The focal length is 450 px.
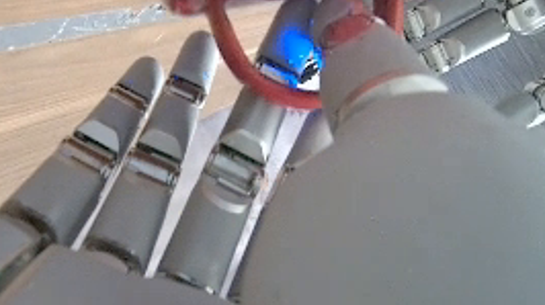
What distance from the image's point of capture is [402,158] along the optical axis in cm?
6.6

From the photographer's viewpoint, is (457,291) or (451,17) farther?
(451,17)

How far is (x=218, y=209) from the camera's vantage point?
0.354 feet

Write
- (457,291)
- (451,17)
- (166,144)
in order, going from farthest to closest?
1. (451,17)
2. (166,144)
3. (457,291)

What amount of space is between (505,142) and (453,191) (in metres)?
0.011

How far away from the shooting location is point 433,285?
0.055 meters

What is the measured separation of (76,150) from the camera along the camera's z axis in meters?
0.108

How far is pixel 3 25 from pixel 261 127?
0.153 metres

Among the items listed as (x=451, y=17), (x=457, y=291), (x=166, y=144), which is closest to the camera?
(x=457, y=291)

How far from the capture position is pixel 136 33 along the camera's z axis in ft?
0.967

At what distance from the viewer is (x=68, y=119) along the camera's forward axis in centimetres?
34.1

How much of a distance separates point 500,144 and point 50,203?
0.084m

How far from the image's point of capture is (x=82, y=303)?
61mm

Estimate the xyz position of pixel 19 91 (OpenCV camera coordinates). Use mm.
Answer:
(-153, -34, 256)

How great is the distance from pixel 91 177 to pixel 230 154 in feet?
0.115

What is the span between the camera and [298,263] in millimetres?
60

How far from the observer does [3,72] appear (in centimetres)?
22.8

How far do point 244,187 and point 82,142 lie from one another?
0.043 meters

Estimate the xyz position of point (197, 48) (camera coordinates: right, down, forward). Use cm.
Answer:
(-2.4, -3.0, 14.2)

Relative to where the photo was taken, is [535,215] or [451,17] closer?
[535,215]

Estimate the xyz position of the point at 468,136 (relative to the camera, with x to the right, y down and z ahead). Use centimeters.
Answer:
(2.6, -0.2, 6.7)

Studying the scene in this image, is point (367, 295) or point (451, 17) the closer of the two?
point (367, 295)
